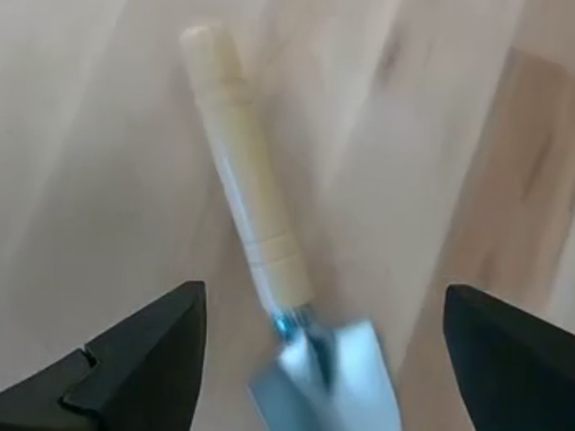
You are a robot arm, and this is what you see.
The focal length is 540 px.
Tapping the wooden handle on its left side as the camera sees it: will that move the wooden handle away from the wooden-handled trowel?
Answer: No
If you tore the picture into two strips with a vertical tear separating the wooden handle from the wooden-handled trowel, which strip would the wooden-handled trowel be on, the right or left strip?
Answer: Right
